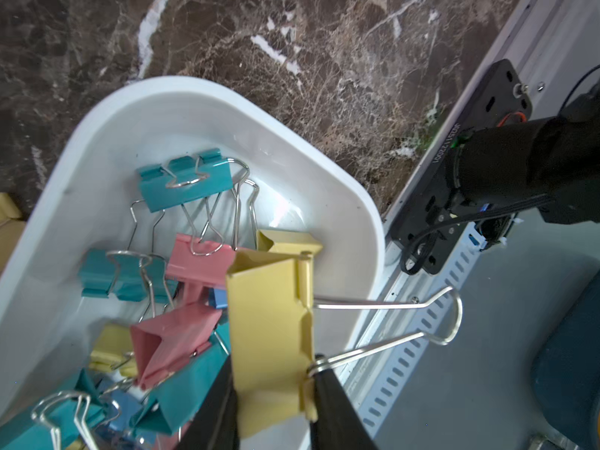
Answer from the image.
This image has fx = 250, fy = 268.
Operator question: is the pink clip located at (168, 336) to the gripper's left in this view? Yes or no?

yes

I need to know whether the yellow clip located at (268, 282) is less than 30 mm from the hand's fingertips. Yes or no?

no

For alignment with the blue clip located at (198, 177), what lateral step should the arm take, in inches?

1.8 in left

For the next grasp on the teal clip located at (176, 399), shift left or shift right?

left

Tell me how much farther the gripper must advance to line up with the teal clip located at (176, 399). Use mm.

around 10 mm

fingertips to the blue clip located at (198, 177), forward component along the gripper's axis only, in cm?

around 7.9 cm

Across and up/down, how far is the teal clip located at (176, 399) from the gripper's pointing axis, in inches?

1.9 in left, 1.4 in down

